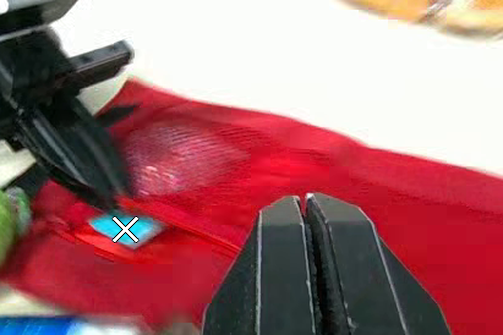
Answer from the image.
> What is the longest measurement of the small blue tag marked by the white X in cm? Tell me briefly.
Best guess, 3.2 cm.
